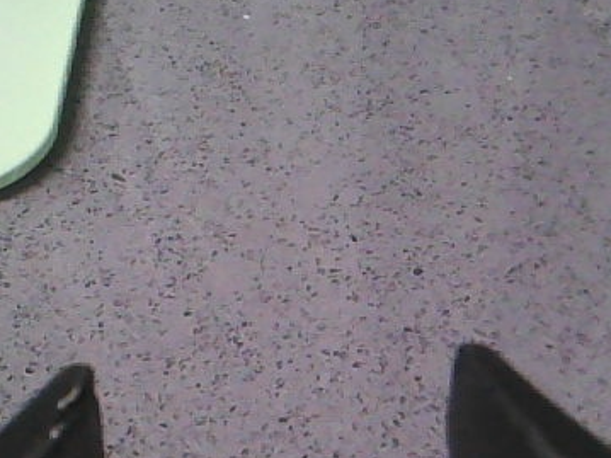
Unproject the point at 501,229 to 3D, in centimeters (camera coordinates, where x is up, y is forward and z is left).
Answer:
(0.0, 30.9, -7.1)

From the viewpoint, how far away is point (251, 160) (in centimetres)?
33.5

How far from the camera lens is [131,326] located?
0.29 meters

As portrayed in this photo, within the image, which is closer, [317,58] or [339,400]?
[339,400]

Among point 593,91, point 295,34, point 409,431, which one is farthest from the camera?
point 295,34

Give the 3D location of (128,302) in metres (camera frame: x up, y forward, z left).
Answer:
(-0.026, 0.295, 0.063)

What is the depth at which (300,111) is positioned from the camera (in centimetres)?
35.2

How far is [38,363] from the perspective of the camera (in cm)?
28.1

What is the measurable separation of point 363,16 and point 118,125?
0.417 feet

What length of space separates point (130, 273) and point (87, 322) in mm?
24

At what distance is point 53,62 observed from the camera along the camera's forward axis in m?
0.38

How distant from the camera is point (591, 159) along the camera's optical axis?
0.33 meters

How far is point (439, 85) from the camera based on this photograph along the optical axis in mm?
359

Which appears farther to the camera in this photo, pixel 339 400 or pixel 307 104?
pixel 307 104

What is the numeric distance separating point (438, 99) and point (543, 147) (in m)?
0.05

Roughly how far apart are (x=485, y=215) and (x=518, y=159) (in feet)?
0.11

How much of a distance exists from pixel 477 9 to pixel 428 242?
14.1 centimetres

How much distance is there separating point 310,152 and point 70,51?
12.1 cm

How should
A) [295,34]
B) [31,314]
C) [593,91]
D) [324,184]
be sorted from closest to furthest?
[31,314] → [324,184] → [593,91] → [295,34]

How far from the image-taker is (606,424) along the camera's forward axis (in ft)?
0.86

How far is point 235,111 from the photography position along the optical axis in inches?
13.94

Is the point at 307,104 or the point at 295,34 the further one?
the point at 295,34

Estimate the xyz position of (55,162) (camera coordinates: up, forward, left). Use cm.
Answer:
(2.7, 33.9, 10.3)
